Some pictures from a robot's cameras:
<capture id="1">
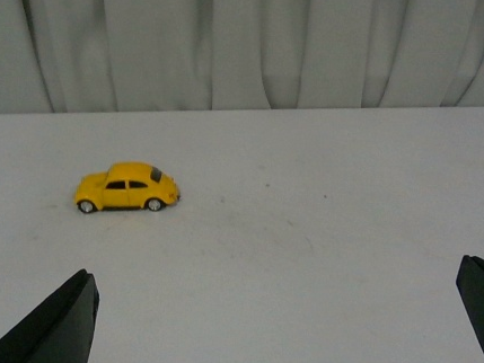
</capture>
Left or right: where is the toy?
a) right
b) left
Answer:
b)
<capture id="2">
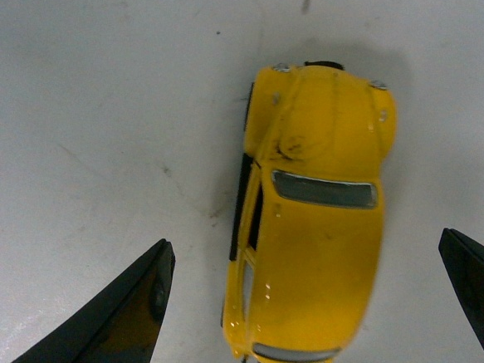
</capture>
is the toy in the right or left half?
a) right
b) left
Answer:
a)
